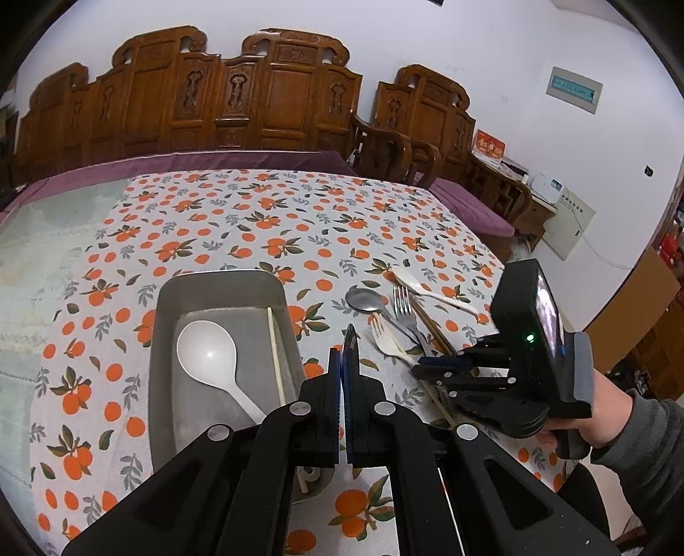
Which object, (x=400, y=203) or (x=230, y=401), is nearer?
(x=230, y=401)

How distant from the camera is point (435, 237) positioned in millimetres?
533

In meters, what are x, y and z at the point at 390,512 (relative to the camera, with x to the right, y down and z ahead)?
(0.041, 0.188, 0.162)

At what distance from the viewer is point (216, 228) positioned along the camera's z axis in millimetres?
379

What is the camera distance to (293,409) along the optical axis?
7.8cm

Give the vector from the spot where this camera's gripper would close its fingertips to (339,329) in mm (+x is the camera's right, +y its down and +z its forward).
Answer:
(-2, 9, 167)

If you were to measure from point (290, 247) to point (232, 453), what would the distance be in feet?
1.127

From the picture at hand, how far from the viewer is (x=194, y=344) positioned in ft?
0.689

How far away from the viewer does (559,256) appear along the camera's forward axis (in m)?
1.332

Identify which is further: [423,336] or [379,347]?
[423,336]

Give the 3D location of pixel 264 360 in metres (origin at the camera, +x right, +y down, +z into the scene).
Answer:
(-0.075, 0.067, 0.242)

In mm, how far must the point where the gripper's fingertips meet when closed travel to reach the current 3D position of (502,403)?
133

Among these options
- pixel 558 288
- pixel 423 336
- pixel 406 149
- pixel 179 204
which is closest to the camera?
pixel 423 336

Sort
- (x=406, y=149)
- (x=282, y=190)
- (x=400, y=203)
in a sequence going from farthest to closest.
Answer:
(x=406, y=149), (x=400, y=203), (x=282, y=190)

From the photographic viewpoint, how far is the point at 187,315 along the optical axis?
0.249 meters

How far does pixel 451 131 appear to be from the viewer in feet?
4.237

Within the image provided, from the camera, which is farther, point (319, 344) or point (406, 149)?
point (406, 149)

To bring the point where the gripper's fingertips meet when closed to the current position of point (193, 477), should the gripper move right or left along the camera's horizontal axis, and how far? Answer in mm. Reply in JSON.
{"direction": "left", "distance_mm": 39}

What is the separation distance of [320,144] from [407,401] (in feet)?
4.069

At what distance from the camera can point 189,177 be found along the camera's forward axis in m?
0.492

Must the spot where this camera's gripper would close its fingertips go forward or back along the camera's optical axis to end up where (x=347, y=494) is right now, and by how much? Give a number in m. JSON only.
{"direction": "forward", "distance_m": 0.039}

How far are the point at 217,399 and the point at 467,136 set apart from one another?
181.8 centimetres

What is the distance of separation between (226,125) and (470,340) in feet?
4.133

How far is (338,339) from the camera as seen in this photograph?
0.287 meters

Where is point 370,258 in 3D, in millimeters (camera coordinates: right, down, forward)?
(45, -52, 413)

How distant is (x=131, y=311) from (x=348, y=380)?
11.07 inches

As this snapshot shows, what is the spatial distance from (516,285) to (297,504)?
8.98 inches
